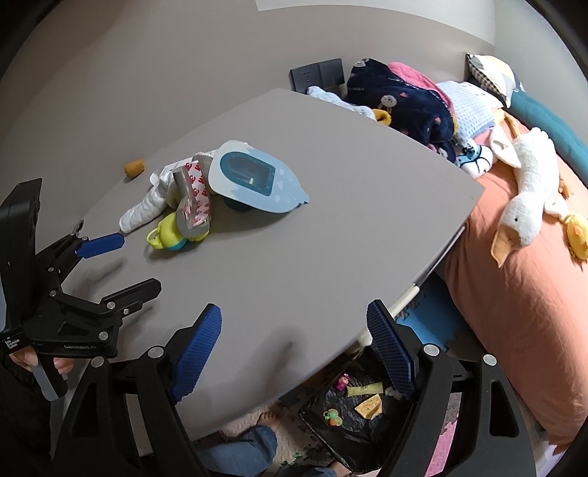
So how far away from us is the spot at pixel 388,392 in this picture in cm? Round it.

65

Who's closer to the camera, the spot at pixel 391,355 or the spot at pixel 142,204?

spot at pixel 391,355

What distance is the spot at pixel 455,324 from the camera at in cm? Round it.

74

